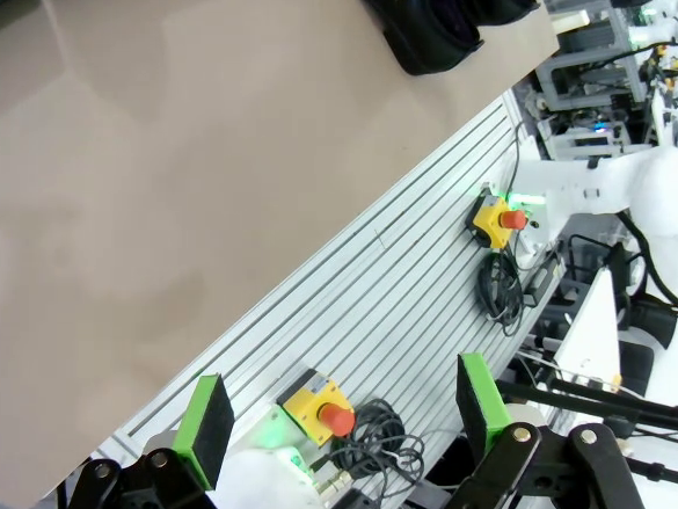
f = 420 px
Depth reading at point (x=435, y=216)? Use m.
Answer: 0.743
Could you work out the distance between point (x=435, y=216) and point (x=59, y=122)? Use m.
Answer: 0.615
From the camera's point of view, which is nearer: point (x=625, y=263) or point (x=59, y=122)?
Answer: point (x=59, y=122)
